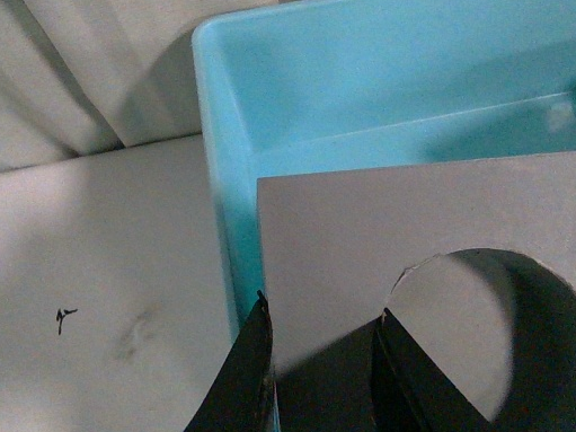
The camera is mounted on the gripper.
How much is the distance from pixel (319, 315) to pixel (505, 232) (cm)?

My estimate is 4.4 centimetres.

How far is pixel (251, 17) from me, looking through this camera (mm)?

It's about 214 millimetres away.

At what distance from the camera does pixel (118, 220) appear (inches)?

Depth: 11.4 inches.

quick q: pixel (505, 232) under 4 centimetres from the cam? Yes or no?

No

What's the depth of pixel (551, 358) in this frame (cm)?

Roughly 10.4 centimetres from the viewpoint.

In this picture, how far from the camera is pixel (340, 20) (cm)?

The camera is 22.6 centimetres from pixel (340, 20).

